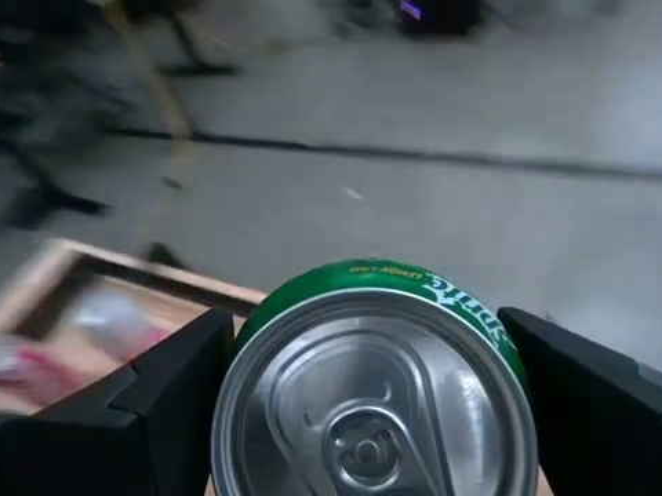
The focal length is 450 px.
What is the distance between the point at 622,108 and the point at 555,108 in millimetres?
264

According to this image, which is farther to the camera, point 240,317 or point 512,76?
point 512,76

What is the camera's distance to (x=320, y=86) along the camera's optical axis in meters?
2.68

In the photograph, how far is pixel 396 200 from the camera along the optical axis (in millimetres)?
1896

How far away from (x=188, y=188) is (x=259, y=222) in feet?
1.90

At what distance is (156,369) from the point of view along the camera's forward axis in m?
0.07

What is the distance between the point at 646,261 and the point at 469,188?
2.205 feet

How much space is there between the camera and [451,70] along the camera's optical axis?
242.3cm

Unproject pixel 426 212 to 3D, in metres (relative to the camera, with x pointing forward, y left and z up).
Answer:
(1.803, -0.386, 0.142)

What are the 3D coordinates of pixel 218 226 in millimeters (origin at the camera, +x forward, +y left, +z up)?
(2099, 527, 101)

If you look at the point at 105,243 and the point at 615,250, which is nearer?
the point at 615,250

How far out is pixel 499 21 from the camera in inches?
103.26

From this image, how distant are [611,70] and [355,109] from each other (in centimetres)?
124.0

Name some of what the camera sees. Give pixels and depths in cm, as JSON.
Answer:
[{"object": "green can", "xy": [375, 400], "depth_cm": 7.8}]

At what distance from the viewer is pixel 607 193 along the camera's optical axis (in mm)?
1623

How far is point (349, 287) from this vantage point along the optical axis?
83mm

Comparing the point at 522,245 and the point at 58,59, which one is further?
the point at 58,59

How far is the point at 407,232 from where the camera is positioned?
1764 millimetres
